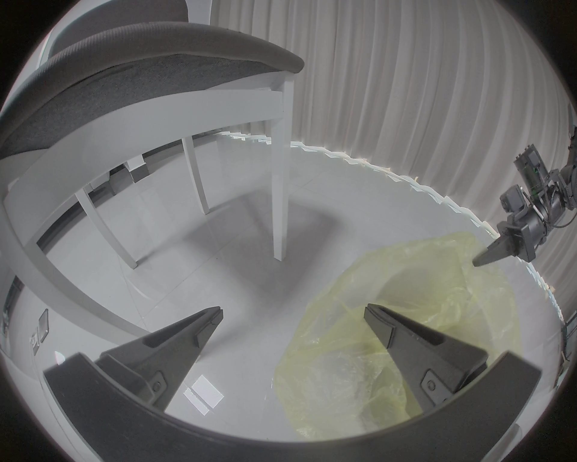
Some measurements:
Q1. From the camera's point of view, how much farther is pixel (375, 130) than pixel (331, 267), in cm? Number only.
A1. 48.2

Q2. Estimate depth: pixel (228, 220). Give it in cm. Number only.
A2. 55.7

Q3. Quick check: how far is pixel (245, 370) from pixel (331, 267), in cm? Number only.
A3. 33.5

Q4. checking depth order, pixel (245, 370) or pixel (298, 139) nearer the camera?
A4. pixel (245, 370)

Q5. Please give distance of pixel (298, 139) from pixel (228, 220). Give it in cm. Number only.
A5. 116.3

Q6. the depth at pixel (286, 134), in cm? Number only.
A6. 22.5

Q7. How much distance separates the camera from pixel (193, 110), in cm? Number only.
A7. 9.8

